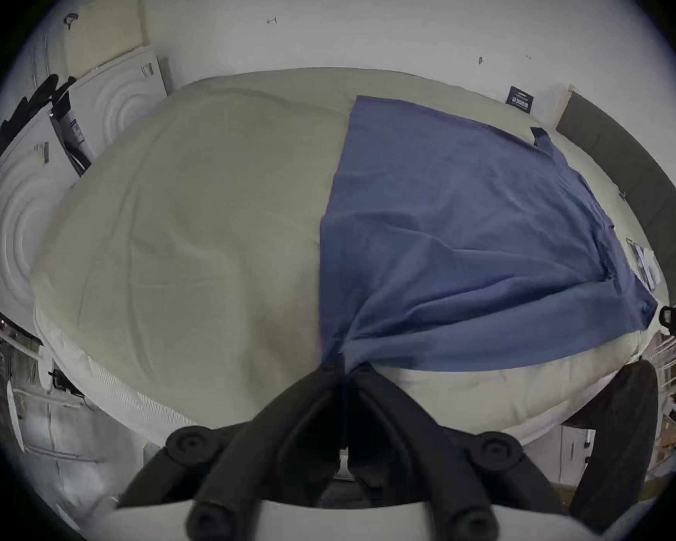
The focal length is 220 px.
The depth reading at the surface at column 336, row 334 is 15.3 cm.
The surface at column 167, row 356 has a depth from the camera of 13.3 cm.
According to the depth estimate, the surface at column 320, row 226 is 18.9 cm from the camera.
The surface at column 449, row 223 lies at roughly 19.9 cm from the camera.
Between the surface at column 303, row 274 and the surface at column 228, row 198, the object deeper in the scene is the surface at column 228, row 198.
